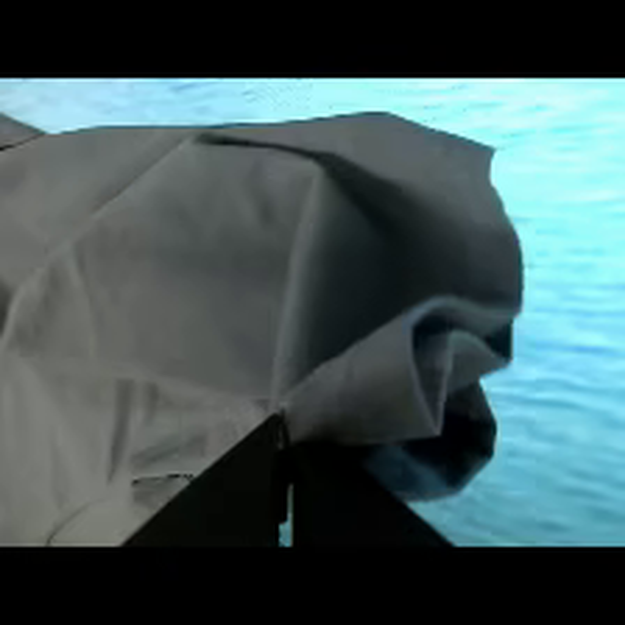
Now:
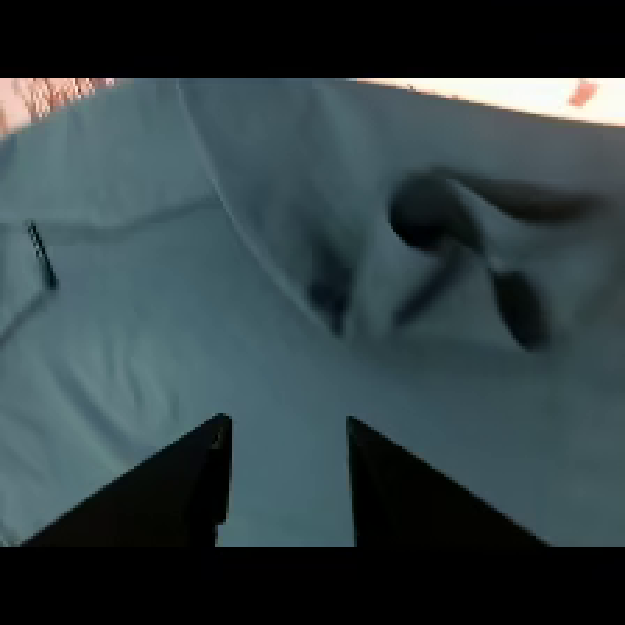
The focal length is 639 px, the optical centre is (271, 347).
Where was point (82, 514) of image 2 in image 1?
on the gripper
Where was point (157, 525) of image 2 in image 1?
on the gripper
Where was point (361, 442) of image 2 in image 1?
on the gripper
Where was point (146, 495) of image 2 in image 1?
on the gripper
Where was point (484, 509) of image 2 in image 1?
on the gripper
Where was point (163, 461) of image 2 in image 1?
on the gripper
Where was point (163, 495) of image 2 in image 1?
on the gripper
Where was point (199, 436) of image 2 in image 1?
on the gripper
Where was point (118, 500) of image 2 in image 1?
on the gripper
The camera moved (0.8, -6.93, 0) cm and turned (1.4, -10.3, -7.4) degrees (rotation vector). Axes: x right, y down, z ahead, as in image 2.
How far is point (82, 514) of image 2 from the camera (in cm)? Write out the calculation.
In image 1: it moves with the camera, so can't triangulate
Depth by eye ≈ 12.8 cm
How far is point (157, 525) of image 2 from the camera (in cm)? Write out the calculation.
In image 1: it moves with the camera, so can't triangulate
Depth by eye ≈ 12.8 cm
